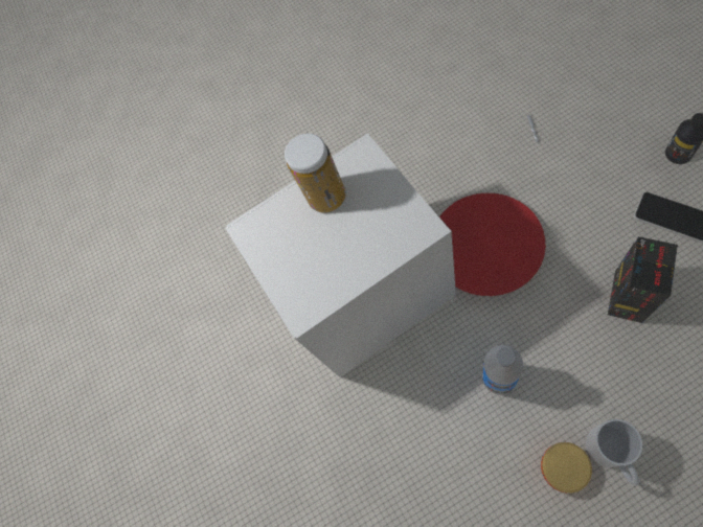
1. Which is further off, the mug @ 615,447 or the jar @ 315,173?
The farther one is the mug.
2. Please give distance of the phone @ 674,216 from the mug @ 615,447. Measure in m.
Straight line: 0.493 m.
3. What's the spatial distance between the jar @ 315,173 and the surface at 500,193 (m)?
Straight line: 0.541 m.
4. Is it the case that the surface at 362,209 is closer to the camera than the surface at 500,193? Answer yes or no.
yes
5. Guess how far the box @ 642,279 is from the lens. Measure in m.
0.906 m.
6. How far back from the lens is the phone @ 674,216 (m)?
1.099 m or so.
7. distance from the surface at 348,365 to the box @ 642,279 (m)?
0.566 m
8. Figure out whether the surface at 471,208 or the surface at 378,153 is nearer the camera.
The surface at 378,153 is nearer the lens.
